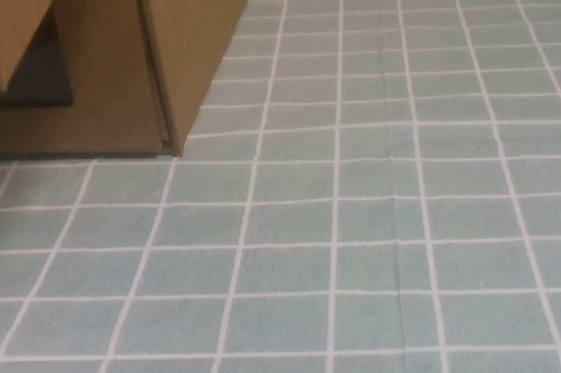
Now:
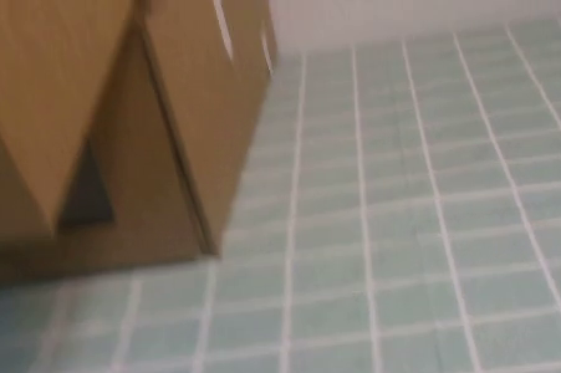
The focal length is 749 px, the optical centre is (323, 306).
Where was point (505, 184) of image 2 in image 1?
[486, 117]
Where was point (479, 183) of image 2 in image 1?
[459, 113]
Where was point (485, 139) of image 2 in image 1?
[470, 71]
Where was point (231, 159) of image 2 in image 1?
[205, 60]
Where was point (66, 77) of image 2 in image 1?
out of view
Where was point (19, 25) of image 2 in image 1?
out of view
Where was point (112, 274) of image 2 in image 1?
[67, 164]
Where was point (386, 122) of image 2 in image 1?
[369, 44]
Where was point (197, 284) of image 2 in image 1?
[156, 182]
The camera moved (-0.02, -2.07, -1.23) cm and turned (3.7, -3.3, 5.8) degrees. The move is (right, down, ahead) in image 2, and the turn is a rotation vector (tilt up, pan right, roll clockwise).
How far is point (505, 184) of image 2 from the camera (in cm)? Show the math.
Match in image 1: (486, 117)
Lens distortion: small
With the camera's turn undone = (486, 117) rotated by (-3.7, 3.3, -5.8) degrees = (511, 148)
Disparity in y = 148 - 184 = -36 px
Pixels from centre = 148 - 306 = -158 px
Depth = (focal length × move down - pixels from centre × move ahead) / disparity = (749 × (-2.07) - (-158) × (-1.23)) / (-36) = (-1550.43 - 194.34) / (-36) = -1744.77 / (-36) = 48.5 cm
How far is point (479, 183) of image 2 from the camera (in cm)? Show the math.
Match in image 1: (459, 113)
Lens distortion: small
With the camera's turn undone = (459, 113) rotated by (-3.7, 3.3, -5.8) degrees = (484, 147)
Disparity in y = 147 - 183 = -36 px
Pixels from centre = 147 - 306 = -159 px
Depth = (focal length × move down - pixels from centre × move ahead) / disparity = (749 × (-2.07) - (-159) × (-1.23)) / (-36) = (-1550.43 - 195.57) / (-36) = -1746 / (-36) = 48.5 cm
